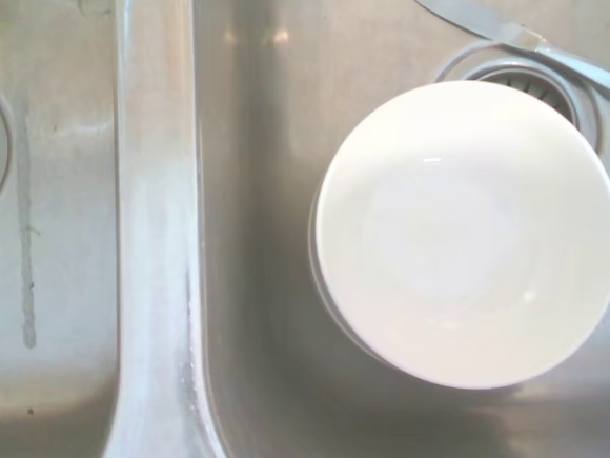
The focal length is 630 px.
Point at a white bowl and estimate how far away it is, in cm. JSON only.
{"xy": [467, 232], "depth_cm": 34.2}
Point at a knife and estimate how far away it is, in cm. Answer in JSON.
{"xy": [499, 25], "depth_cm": 44.7}
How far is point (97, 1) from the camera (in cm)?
45.0
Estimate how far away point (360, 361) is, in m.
0.44
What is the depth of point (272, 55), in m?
0.44
